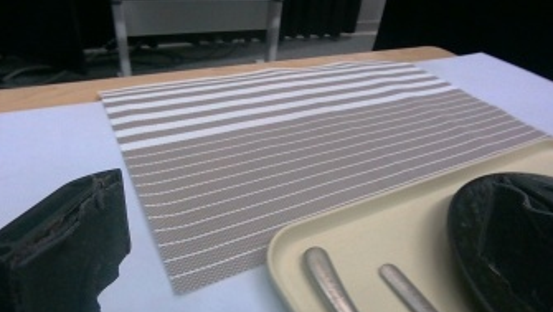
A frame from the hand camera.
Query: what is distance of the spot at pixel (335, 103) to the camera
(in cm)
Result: About 42.2 cm
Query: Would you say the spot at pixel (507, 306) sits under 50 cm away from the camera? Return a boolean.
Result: True
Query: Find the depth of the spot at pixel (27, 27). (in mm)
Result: About 1426 mm
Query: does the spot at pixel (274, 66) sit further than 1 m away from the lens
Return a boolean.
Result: False
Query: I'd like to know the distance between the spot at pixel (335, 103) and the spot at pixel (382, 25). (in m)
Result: About 1.372 m
